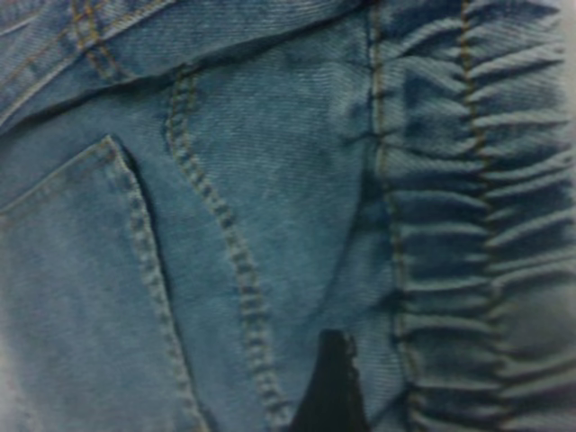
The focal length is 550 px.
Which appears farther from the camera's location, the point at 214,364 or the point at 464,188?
the point at 214,364

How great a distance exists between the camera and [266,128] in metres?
0.162

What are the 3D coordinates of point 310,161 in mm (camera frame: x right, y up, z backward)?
(8, 17, -156)

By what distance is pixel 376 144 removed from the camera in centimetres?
14.3

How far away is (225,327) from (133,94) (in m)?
0.088

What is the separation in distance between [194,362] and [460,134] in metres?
0.123

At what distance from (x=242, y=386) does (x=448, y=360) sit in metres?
0.074

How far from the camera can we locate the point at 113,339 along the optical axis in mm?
225

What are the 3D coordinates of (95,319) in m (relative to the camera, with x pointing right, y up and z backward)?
(-0.078, -0.041, -0.229)

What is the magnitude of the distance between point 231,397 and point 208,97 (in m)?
0.102

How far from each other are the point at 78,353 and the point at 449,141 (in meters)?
0.186

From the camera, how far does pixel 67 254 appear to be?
0.232 metres

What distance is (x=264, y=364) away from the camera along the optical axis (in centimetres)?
17.8

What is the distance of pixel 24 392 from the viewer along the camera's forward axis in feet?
0.896

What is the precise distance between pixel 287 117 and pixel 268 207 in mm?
28

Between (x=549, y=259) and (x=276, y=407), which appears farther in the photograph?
(x=276, y=407)

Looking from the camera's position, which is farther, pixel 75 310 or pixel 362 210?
pixel 75 310

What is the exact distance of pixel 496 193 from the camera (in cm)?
12.8

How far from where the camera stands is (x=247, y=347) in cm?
18.1

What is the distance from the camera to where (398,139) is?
0.455 feet

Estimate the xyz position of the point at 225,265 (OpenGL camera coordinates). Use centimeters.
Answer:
(-1.9, -1.5, -18.2)
